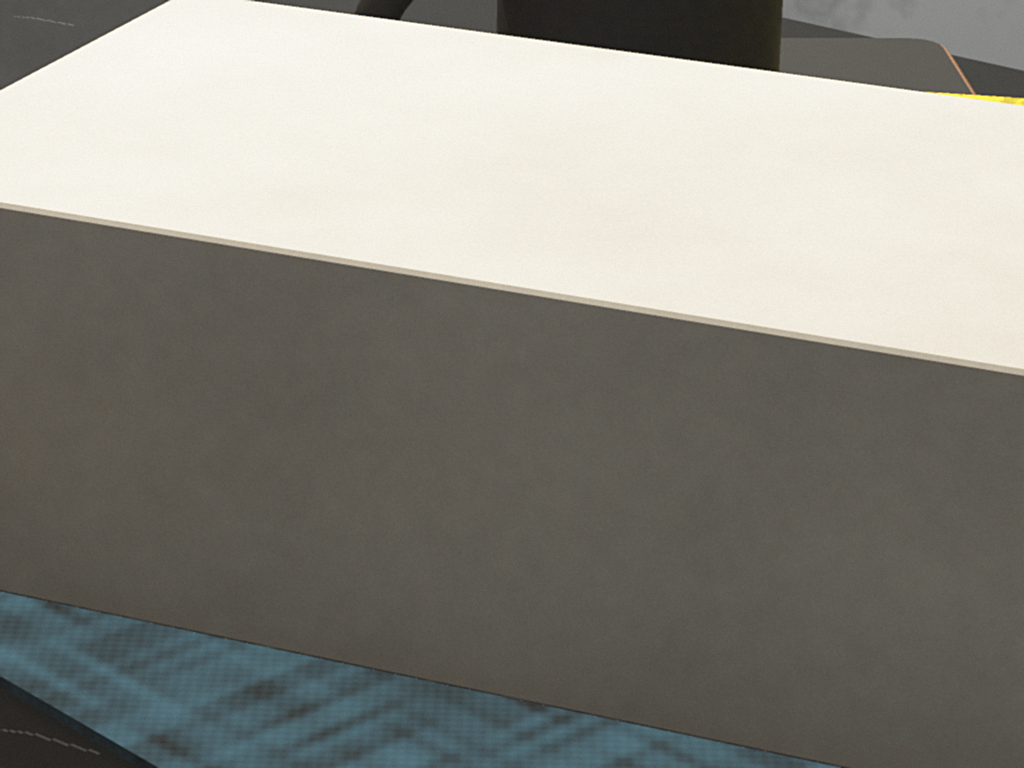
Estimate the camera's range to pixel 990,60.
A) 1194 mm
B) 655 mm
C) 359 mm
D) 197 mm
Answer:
A
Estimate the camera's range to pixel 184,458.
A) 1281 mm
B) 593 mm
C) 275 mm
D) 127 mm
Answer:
B
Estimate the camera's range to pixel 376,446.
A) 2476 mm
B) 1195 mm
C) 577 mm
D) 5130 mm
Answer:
C
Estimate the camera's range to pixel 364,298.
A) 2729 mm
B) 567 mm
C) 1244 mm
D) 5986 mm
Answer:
B
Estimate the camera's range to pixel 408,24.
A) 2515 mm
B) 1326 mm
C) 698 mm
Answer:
C
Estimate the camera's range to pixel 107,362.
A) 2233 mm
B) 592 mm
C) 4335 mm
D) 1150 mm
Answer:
B
